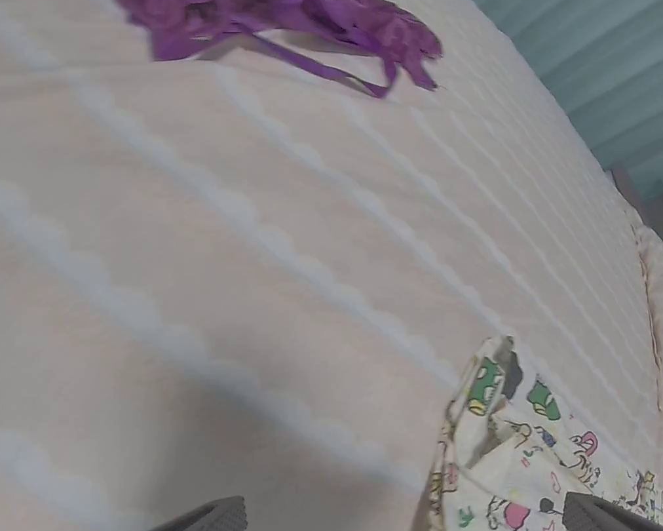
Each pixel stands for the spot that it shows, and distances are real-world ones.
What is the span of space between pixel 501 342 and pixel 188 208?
0.789ft

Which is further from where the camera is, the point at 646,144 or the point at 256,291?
the point at 646,144

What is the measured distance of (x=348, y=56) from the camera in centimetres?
33.2

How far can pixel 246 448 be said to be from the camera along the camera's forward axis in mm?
142

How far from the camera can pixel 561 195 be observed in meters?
0.530

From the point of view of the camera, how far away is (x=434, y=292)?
9.72 inches

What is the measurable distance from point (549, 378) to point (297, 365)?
269 millimetres

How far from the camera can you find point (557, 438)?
20.8cm

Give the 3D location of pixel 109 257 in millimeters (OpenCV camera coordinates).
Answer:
(-105, -7, 152)

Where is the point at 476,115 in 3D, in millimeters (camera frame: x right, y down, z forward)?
(195, -221, 445)

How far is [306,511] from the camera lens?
0.139 metres

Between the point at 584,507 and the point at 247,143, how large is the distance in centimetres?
24.7

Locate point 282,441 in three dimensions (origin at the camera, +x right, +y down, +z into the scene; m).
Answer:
(-0.026, 0.083, 0.151)

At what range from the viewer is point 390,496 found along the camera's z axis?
0.161 m

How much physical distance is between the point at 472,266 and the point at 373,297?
0.400 feet

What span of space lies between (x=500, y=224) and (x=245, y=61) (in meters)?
0.288

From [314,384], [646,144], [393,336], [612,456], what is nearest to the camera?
[314,384]

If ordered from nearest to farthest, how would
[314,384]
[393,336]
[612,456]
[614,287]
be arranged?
[314,384], [393,336], [612,456], [614,287]

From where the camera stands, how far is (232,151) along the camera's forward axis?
0.699ft

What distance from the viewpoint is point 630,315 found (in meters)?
0.531

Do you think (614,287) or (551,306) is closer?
(551,306)

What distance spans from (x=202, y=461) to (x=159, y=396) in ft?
0.111

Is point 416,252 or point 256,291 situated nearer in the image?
point 256,291
